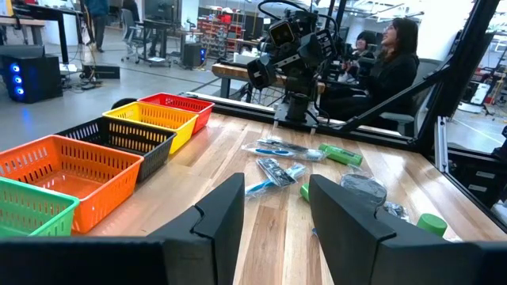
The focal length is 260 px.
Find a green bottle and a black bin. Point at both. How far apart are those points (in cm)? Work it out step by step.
Green bottle: at (338, 154), depth ~ 56.8 cm
Black bin: at (145, 141), depth ~ 47.0 cm
Offset across the image ~ 38.7 cm
Depth offset = 56.8 - 47.0 = 9.8 cm
Total distance = sqrt(offset across the image**2 + depth offset**2) = sqrt(38.7**2 + 9.8**2) = 39.9 cm
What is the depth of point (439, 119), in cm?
68.6
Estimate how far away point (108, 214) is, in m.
0.323
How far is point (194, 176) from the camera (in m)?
0.440
